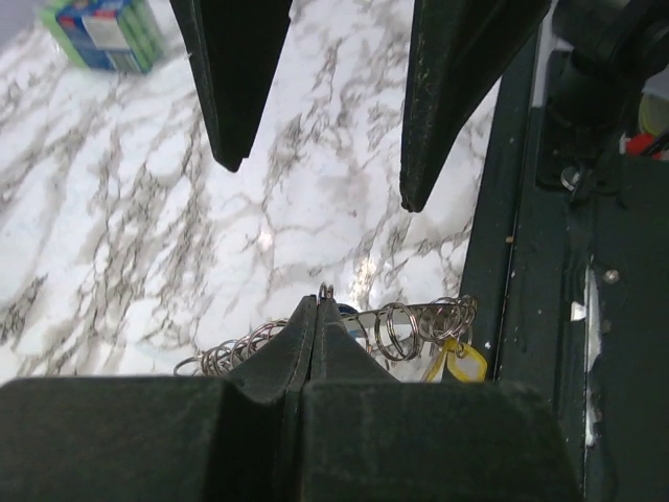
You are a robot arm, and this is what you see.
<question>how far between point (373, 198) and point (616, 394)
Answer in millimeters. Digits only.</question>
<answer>249</answer>
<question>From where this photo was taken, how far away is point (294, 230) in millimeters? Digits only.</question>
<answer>386</answer>
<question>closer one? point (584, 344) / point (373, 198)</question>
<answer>point (584, 344)</answer>
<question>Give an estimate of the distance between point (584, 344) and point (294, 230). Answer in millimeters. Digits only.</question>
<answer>257</answer>
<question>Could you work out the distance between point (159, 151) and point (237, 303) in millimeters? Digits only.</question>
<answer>223</answer>
